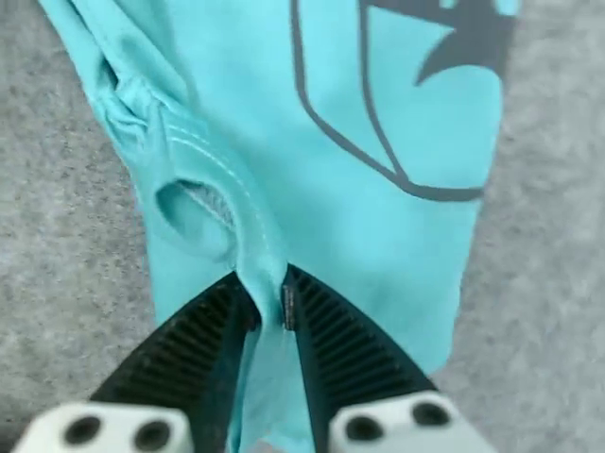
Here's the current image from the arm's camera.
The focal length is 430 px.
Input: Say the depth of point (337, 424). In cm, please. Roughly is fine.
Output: About 7 centimeters.
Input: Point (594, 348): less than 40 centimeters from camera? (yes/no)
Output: Yes.
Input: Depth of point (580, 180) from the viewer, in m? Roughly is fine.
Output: About 0.17 meters.
